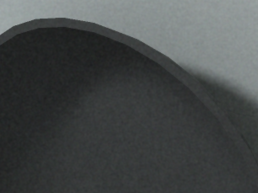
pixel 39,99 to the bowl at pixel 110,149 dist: 38 millimetres
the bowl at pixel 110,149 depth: 180 millimetres
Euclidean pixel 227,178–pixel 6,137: 102 millimetres
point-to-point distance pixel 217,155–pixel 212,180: 14 millimetres
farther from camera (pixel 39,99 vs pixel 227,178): pixel 39,99
